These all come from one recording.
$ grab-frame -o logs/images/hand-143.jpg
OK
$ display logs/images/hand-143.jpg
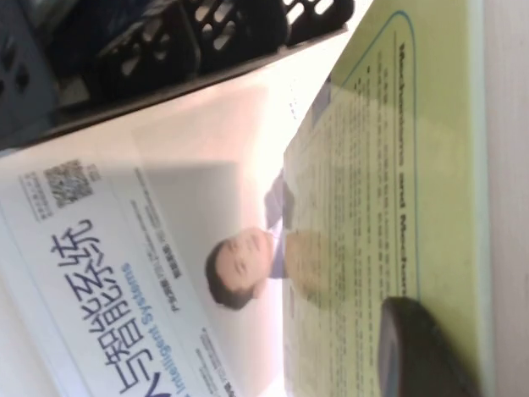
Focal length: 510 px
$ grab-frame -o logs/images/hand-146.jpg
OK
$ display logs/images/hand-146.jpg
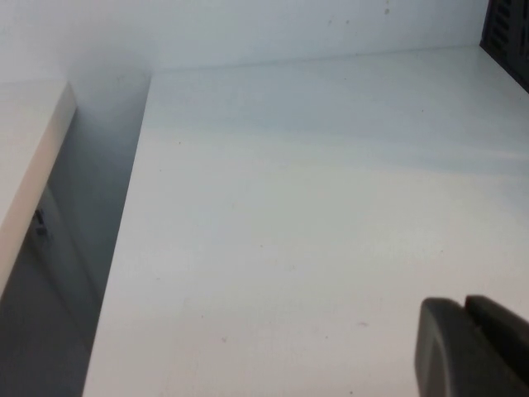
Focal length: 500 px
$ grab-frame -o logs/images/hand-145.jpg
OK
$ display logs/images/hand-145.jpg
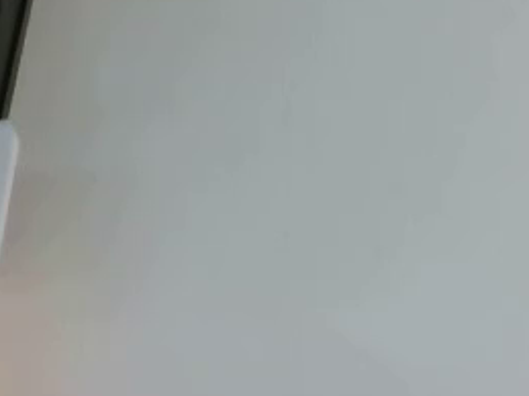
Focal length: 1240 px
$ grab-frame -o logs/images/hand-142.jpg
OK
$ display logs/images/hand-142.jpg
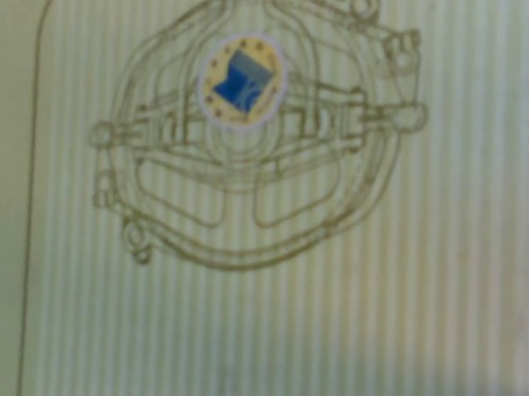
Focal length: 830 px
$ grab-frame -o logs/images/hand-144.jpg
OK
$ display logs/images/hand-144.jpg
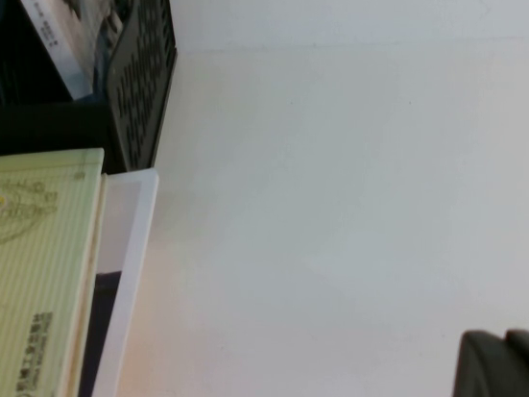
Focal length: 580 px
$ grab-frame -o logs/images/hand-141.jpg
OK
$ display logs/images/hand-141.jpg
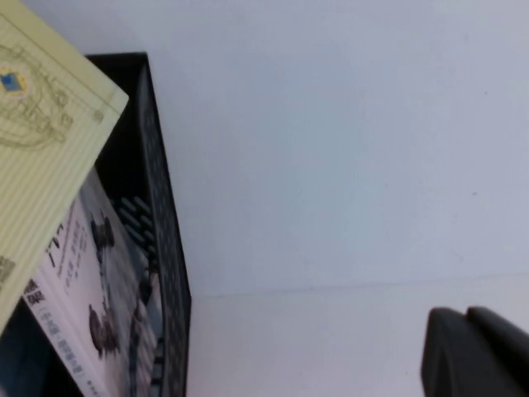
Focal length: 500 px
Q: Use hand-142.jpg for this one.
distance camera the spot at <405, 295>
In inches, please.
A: Approx. 5.3 inches
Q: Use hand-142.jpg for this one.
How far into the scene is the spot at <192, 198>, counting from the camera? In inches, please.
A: Approx. 6.1 inches
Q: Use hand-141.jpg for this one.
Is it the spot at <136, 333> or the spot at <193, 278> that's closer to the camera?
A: The spot at <136, 333>
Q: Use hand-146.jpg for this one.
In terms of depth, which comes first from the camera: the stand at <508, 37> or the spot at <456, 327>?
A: The spot at <456, 327>
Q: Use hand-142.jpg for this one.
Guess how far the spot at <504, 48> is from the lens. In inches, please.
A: Approx. 5.5 inches
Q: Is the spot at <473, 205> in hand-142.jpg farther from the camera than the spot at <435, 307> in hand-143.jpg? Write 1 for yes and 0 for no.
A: 1
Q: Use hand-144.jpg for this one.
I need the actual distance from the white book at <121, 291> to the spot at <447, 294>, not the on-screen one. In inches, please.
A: Approx. 7.1 inches
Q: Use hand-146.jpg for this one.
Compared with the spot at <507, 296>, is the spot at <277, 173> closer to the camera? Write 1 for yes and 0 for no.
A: 0
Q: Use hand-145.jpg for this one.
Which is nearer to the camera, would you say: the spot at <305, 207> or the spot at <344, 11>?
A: The spot at <305, 207>
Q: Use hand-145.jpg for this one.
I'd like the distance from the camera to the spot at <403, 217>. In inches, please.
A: Approx. 15.3 inches
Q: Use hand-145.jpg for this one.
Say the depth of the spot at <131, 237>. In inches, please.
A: Approx. 15.0 inches
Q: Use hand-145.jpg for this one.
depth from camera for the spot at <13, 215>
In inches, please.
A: Approx. 15.4 inches
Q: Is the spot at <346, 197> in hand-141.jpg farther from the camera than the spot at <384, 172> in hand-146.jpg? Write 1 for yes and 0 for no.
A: 1
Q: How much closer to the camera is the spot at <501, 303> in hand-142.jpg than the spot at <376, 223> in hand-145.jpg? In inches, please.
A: 10.0 inches
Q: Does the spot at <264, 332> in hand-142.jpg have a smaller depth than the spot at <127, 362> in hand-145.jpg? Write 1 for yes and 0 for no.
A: 1
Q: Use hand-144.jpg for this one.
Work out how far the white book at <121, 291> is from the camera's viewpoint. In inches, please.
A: Approx. 10.9 inches
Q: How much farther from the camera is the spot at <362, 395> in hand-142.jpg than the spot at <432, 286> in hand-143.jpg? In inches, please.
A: 1.3 inches
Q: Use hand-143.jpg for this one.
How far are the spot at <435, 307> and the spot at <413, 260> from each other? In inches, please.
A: Approx. 0.6 inches
